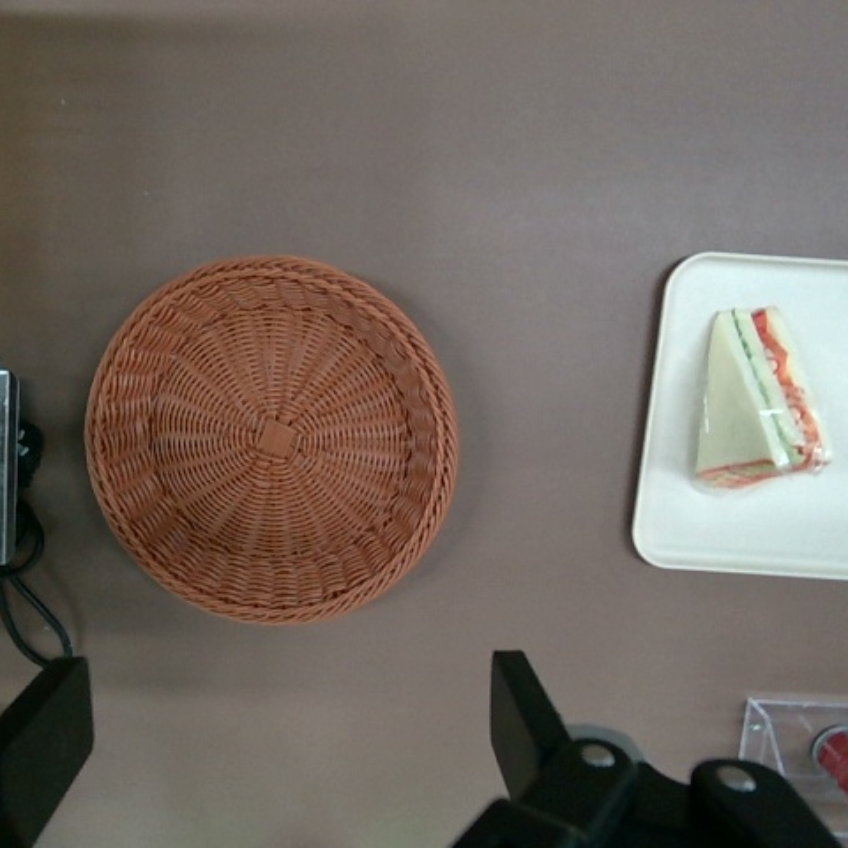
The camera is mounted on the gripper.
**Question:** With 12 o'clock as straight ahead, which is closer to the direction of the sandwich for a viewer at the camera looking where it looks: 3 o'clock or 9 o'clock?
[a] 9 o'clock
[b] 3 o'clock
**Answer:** b

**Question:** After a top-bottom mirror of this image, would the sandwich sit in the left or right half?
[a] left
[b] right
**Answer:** b

